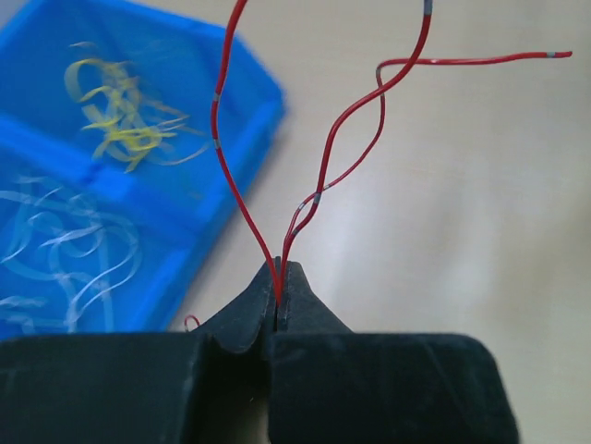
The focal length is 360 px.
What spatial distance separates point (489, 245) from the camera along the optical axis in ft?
1.03

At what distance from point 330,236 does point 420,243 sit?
8.1cm

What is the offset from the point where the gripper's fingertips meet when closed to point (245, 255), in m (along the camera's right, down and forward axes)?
(-0.043, 0.010, 0.187)

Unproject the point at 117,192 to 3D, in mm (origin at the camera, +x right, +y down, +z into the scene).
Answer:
(-122, -23, 243)

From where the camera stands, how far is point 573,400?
267 mm

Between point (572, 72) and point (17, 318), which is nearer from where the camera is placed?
point (17, 318)

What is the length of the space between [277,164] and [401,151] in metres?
0.12

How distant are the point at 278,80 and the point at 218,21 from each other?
12.6 centimetres

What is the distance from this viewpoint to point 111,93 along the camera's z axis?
1.325 ft

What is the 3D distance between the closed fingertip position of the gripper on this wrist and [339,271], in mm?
179

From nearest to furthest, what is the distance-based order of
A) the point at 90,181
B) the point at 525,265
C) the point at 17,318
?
1. the point at 90,181
2. the point at 525,265
3. the point at 17,318

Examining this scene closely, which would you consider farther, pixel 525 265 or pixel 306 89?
pixel 306 89

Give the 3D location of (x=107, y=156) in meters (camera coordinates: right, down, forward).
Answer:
(-0.203, -0.075, 0.382)

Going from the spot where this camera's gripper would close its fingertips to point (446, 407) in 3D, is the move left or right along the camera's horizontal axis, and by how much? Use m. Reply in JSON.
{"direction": "right", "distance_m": 0.019}

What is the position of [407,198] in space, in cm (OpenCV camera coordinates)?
(10.2, -2.7, 33.8)

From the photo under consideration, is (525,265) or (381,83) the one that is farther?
(381,83)

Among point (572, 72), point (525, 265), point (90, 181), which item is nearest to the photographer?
point (90, 181)

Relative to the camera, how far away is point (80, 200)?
0.37 metres

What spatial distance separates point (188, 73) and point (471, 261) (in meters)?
0.32

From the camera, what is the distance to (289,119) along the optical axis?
383 millimetres

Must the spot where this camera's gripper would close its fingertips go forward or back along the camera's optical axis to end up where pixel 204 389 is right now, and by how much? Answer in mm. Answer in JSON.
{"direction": "back", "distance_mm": 108}

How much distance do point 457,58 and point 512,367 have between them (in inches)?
12.20

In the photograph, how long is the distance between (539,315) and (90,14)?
485mm

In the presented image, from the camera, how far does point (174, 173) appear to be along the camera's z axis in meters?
0.37

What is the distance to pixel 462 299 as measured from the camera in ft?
0.99

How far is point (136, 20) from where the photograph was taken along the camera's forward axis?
12.59 inches

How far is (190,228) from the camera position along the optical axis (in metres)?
0.28
